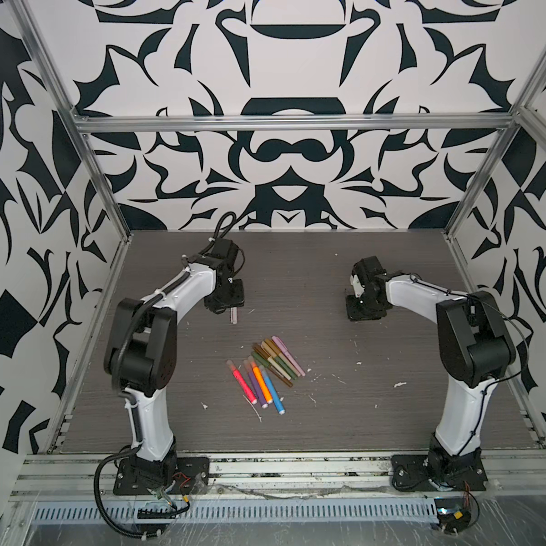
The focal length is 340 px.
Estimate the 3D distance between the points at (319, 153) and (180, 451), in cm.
88.3
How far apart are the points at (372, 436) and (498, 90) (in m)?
0.938
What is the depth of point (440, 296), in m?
0.594
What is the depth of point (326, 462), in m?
0.781
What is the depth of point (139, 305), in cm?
54.4
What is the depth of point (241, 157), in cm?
105.4
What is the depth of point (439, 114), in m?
0.954
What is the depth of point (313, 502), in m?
0.723
